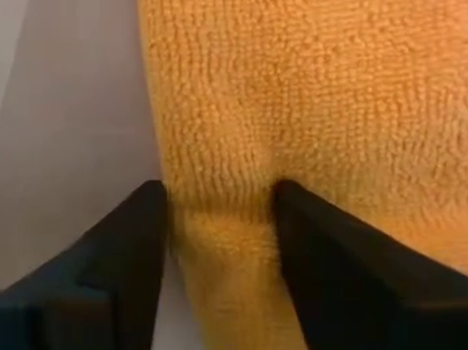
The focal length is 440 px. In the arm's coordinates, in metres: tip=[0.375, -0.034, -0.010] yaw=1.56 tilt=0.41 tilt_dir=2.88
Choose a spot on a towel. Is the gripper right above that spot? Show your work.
Towel: pixel (373, 16)
Going straight down, the gripper lands at: (212, 207)
Error right in the picture ≈ 0.038 m
Error up in the picture ≈ 0.045 m
Picture right, in the arm's axes = (cos(yaw), sin(yaw)) = (cos(1.56), sin(1.56)) = (0.011, 1.000)
Picture up, in the arm's axes = (-sin(yaw), cos(yaw)) = (-1.000, 0.011)
Move = error right · picture right + error up · picture up = 0.038 · (0.011, 1.000) + 0.045 · (-1.000, 0.011) = (-0.045, 0.038) m
Target = tip + move = (0.375, -0.034) + (-0.045, 0.038) = (0.330, 0.004) m
Distance to move = √((-0.045)² + 0.038²) = 0.059 m
Lined up (within 0.02 m)? 0.059 ≥ 0.02, so no
